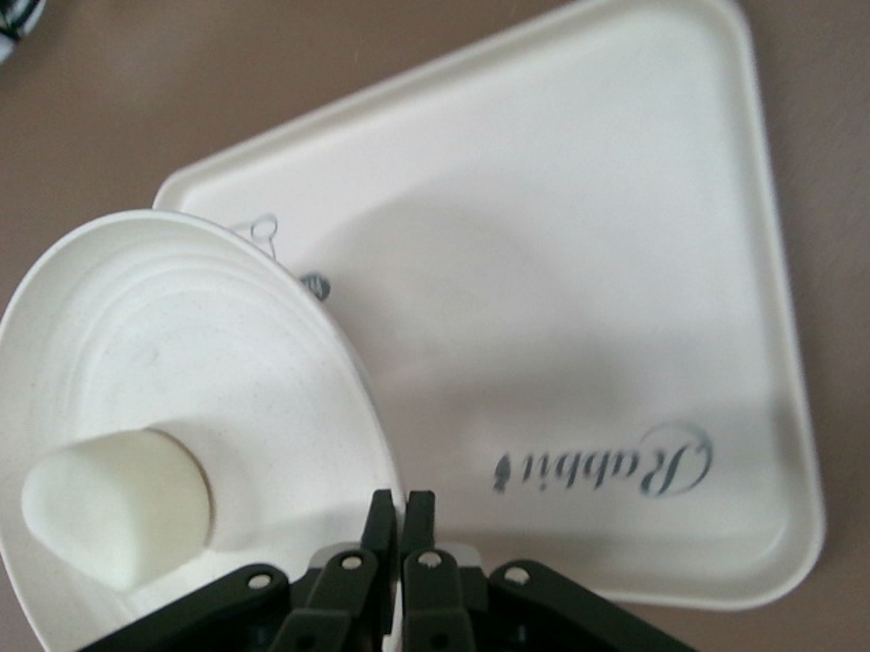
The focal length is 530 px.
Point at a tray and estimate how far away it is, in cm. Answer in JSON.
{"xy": [585, 300], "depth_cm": 20.2}
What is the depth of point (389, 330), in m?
0.24
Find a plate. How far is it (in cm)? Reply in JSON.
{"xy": [205, 353], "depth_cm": 19.6}
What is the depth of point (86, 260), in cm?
18.4
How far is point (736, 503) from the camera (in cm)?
18.2
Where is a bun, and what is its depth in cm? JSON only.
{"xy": [116, 507], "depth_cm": 17.4}
